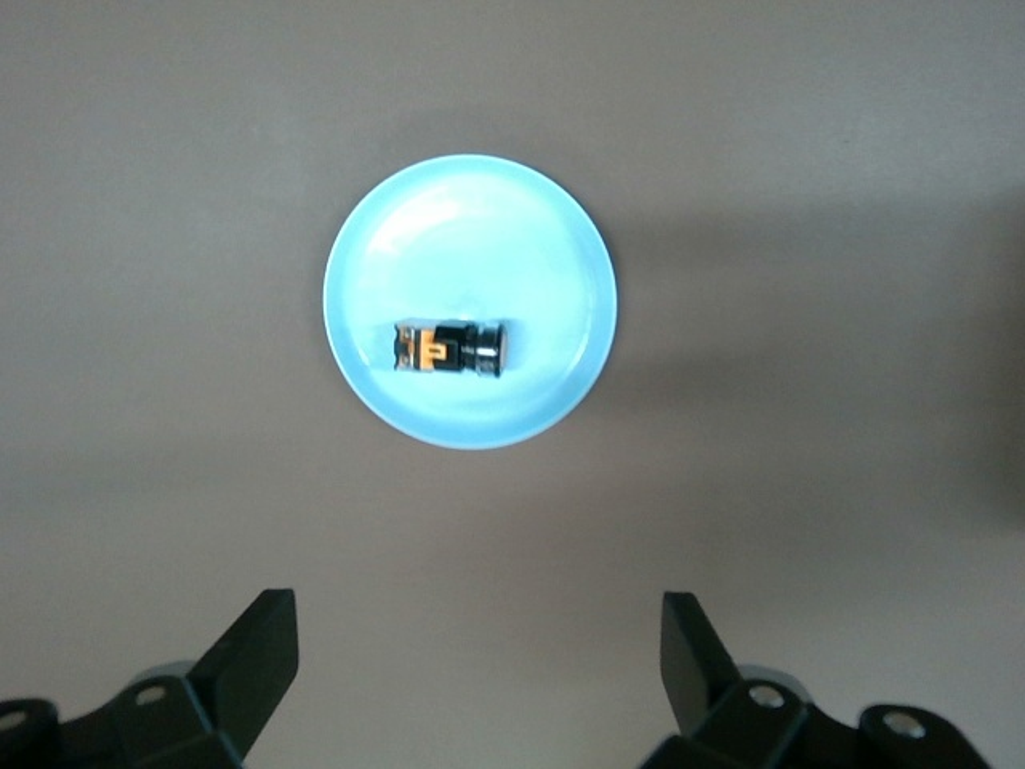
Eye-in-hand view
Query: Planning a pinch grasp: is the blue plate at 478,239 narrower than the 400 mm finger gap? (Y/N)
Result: Y.
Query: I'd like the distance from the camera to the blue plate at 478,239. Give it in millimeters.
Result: 393 mm.
